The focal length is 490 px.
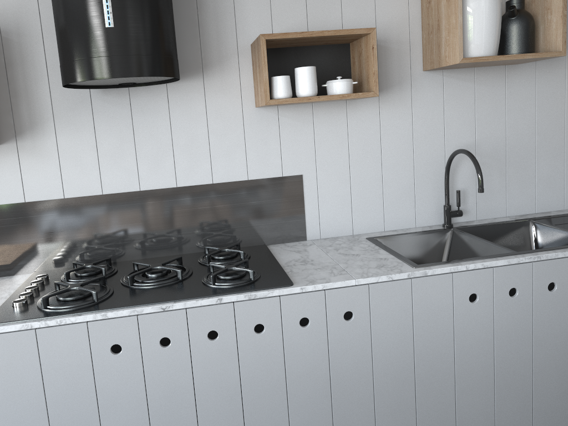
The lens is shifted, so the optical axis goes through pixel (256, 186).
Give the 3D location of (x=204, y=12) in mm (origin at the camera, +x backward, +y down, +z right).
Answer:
(-2004, -712, -212)

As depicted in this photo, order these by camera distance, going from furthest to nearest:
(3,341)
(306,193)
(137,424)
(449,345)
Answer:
(306,193) → (449,345) → (137,424) → (3,341)

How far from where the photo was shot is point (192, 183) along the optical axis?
2085 mm

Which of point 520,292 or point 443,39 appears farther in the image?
point 443,39

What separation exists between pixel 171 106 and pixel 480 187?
1.29 m

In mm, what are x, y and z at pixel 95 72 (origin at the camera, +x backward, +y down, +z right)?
(-1583, -369, -518)

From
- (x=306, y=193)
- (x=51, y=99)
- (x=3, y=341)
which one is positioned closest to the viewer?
(x=3, y=341)

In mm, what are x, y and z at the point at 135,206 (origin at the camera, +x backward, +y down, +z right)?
(-2058, 84, -506)

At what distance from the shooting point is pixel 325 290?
1628 millimetres

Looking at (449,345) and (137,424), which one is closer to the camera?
(137,424)

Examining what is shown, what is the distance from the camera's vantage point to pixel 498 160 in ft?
7.51

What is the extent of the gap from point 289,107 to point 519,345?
1.27 metres

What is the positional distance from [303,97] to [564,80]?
1339 millimetres

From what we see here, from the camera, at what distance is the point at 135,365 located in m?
1.56

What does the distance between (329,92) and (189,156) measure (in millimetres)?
633

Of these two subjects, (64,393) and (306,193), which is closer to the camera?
(64,393)

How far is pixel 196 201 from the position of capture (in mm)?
2095

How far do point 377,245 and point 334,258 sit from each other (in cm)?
23

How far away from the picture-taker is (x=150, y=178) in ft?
6.74

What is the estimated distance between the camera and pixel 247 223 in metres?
2.14

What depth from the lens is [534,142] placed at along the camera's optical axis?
2306mm

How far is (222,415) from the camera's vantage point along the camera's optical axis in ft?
5.34

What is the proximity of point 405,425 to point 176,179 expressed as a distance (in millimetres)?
1278
